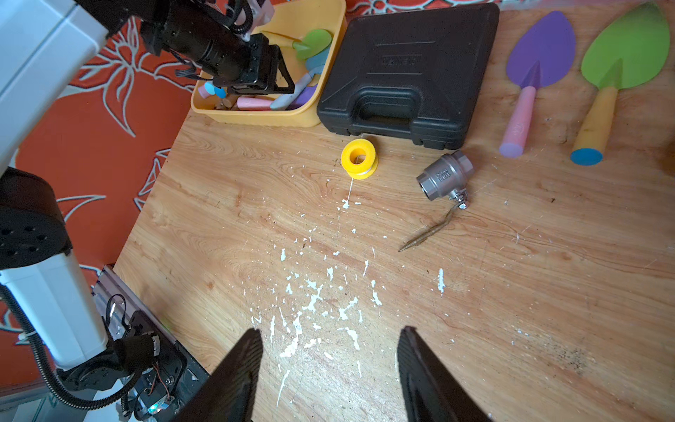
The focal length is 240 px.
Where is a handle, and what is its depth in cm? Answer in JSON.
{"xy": [514, 139], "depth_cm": 28.8}
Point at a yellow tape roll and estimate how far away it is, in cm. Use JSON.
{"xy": [359, 160], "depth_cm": 41.2}
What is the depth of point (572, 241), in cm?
27.1
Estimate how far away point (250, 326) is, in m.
0.412
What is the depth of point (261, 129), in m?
0.537
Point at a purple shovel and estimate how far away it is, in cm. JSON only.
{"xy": [542, 55], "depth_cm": 33.2}
